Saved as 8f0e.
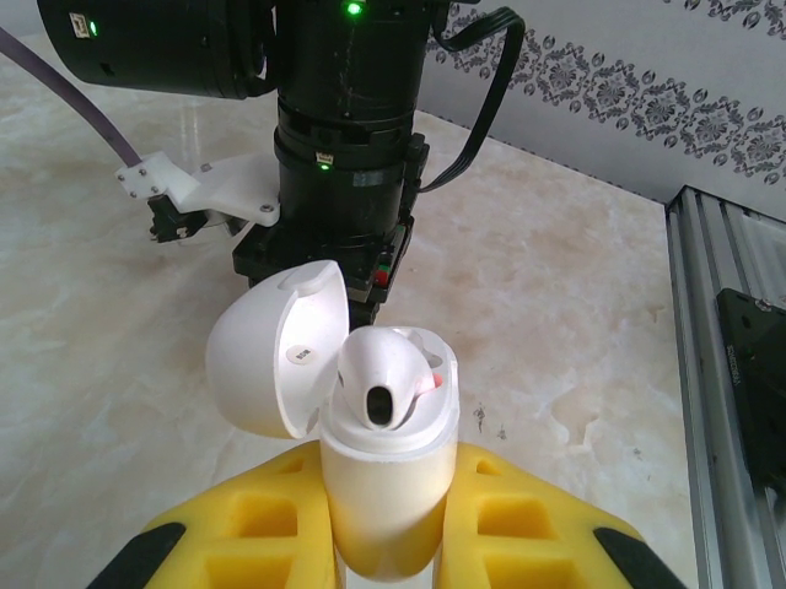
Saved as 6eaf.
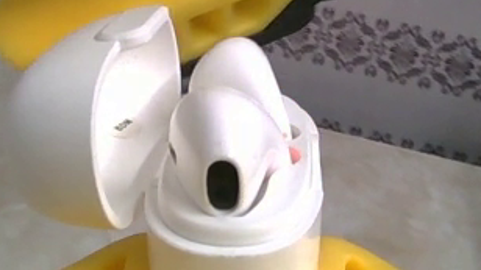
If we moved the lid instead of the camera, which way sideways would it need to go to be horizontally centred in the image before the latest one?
right
